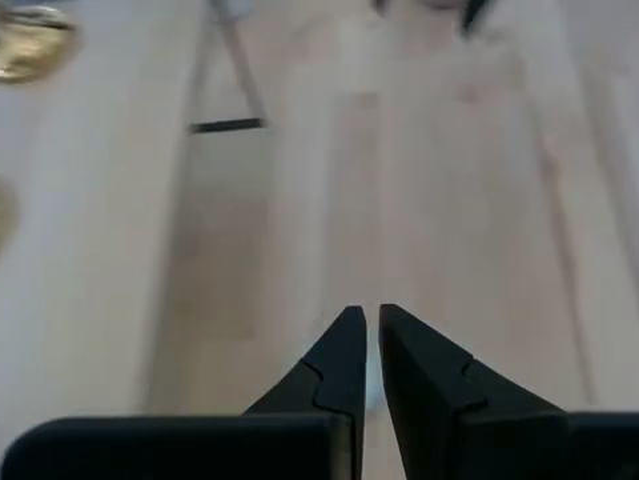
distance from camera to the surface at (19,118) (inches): 10
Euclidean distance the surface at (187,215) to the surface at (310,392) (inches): 14
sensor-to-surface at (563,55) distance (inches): 16
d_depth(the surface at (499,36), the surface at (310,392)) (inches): 15
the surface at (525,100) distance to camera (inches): 16
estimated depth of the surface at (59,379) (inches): 7
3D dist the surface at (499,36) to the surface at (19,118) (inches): 17
